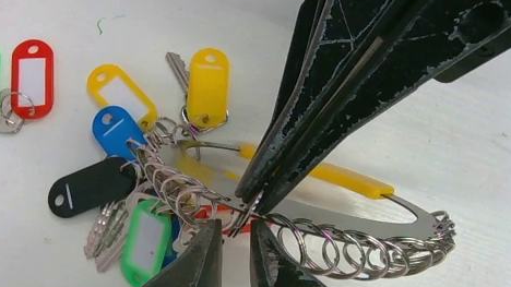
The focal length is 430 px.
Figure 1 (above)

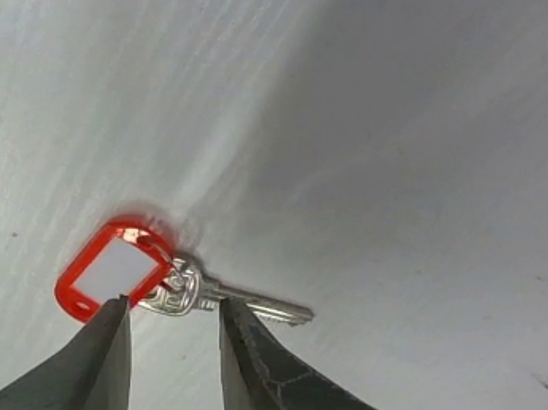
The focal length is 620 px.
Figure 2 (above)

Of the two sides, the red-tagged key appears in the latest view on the left.
